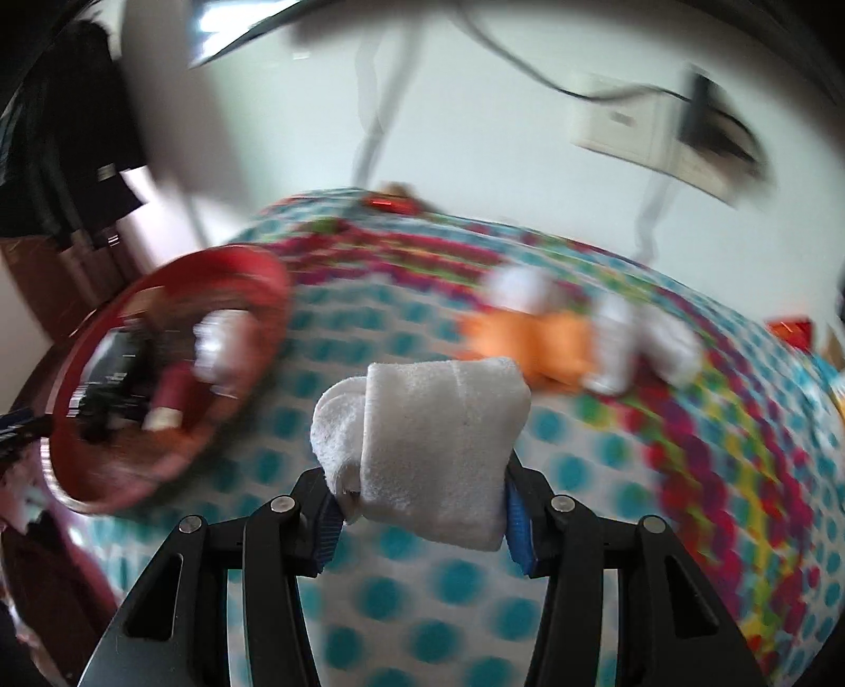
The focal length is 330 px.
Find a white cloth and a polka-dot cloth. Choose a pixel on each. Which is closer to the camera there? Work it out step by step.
White cloth: at (412, 444), depth ~ 8.9 cm
Polka-dot cloth: at (400, 609), depth ~ 12.5 cm
Comparison: 8.9 < 12.5
Closer: white cloth
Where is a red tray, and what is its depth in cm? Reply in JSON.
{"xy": [251, 272], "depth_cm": 32.2}
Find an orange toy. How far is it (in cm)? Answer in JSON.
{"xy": [550, 346], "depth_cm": 18.1}
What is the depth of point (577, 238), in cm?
32.7
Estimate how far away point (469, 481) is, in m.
0.089
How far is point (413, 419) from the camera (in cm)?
9.0
